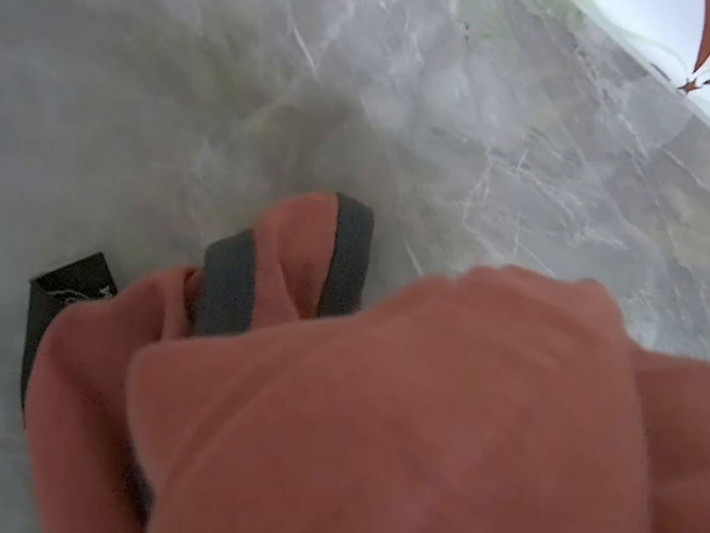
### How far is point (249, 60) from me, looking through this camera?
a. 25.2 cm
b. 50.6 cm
a

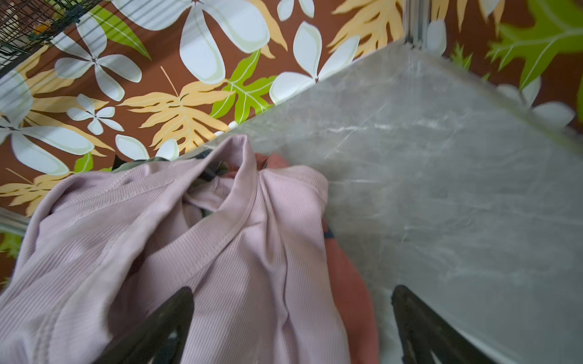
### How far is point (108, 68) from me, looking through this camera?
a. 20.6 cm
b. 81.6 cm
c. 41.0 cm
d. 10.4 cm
c

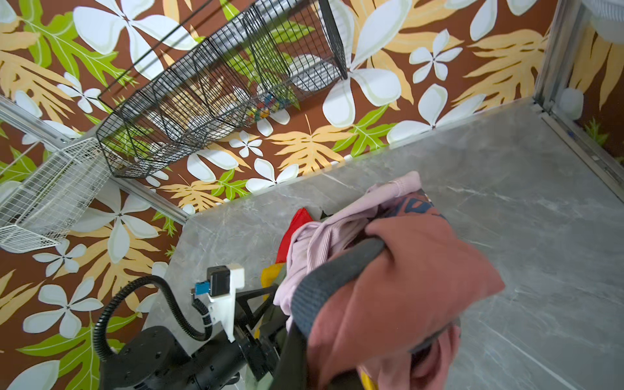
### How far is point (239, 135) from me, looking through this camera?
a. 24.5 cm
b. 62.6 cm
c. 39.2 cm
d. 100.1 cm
b

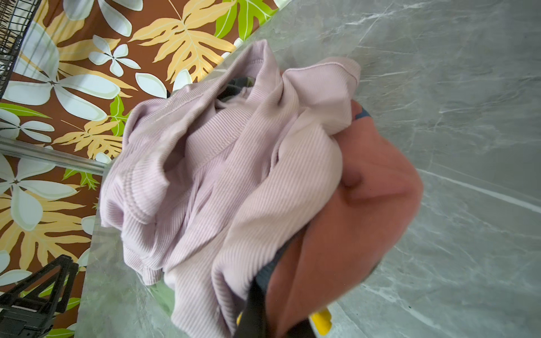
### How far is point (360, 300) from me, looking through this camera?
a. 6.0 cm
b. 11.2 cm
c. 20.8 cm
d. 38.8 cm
c

